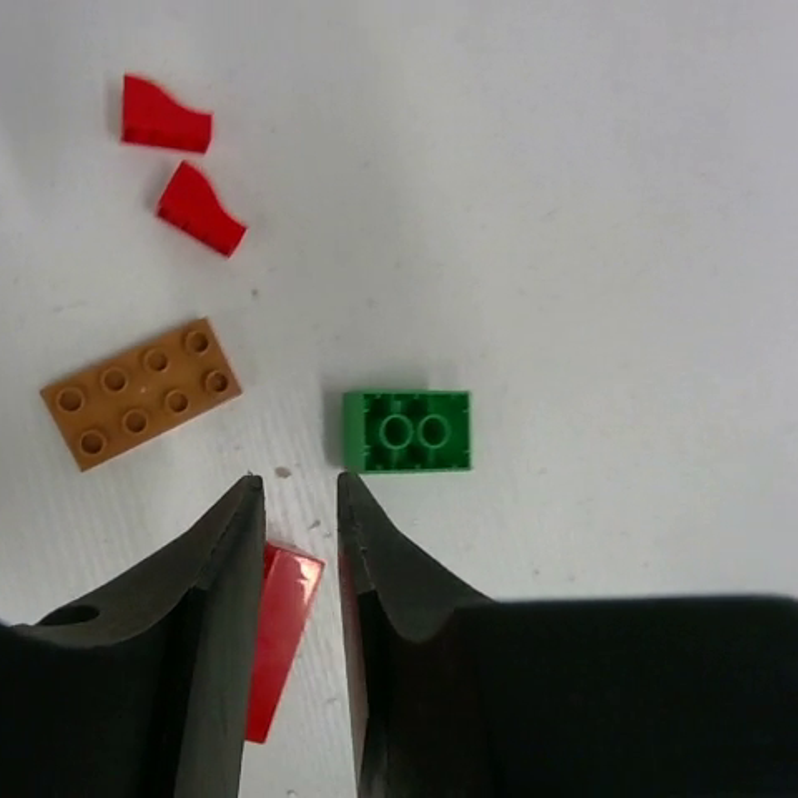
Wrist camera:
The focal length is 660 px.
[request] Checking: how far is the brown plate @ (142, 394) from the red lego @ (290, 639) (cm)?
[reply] 9.9 centimeters
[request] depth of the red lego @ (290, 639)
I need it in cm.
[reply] 22.4 centimeters
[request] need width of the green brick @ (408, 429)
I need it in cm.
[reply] 3.1 centimeters
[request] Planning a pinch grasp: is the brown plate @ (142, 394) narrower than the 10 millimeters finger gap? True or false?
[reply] false
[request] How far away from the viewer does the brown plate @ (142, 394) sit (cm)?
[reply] 23.1 centimeters
